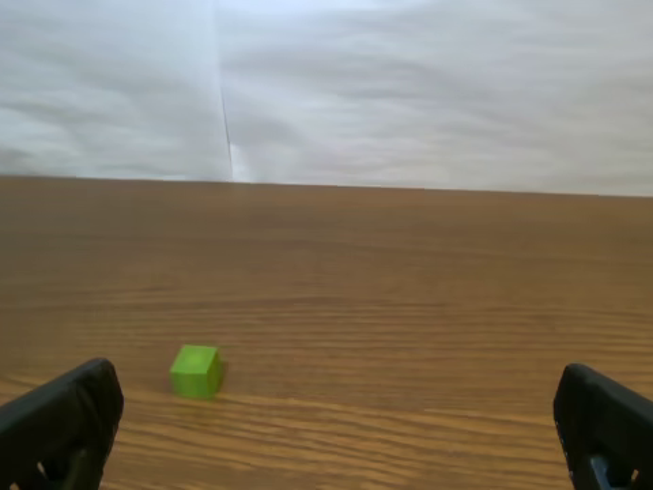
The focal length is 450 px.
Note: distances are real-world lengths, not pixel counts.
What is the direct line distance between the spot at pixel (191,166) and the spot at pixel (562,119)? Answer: approx. 52.1 centimetres
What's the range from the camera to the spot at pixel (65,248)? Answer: approx. 51.5 centimetres
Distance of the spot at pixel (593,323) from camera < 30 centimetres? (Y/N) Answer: N
